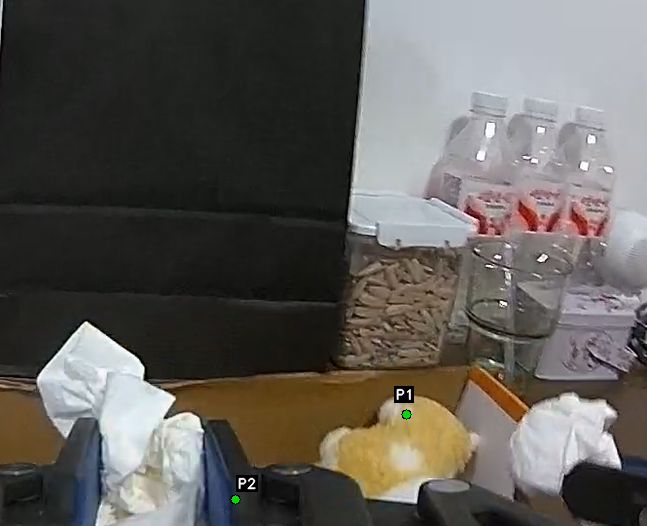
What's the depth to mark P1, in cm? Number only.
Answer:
39.8
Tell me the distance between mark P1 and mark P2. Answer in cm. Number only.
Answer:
30.5
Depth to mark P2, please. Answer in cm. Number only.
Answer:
10.3
